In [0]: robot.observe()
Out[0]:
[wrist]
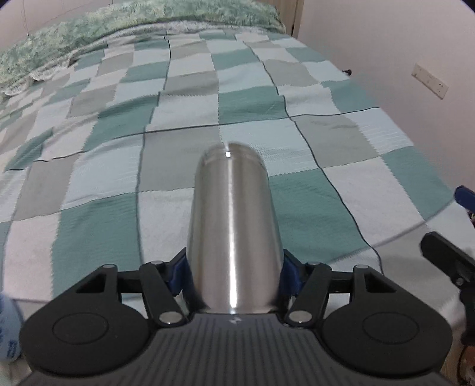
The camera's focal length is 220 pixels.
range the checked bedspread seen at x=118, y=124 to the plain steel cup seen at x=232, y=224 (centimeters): 27
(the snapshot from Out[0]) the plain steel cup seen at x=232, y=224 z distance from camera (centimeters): 12
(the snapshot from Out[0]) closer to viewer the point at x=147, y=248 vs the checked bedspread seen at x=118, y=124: point at x=147, y=248
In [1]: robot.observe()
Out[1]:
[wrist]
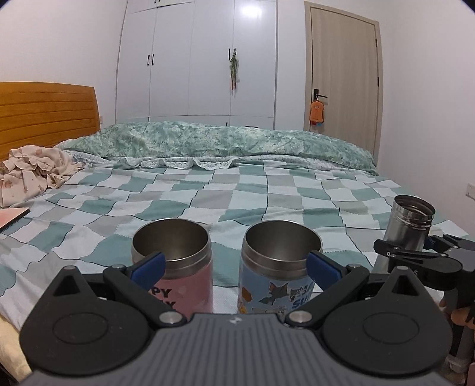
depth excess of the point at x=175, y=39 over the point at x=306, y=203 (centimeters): 125
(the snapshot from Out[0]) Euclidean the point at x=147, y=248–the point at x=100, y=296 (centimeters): 12
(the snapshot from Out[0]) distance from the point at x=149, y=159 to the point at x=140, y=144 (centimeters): 4
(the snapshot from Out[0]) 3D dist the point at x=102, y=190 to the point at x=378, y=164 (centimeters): 33
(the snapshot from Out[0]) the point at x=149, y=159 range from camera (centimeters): 24
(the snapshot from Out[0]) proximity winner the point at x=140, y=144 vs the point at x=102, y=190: point at x=102, y=190
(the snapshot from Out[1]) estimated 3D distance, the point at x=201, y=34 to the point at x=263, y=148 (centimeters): 177
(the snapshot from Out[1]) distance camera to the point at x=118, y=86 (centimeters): 204
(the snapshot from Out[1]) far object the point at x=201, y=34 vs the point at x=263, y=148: point at x=201, y=34
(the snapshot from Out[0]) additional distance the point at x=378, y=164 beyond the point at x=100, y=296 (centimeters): 18
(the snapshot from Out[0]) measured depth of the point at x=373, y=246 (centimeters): 18
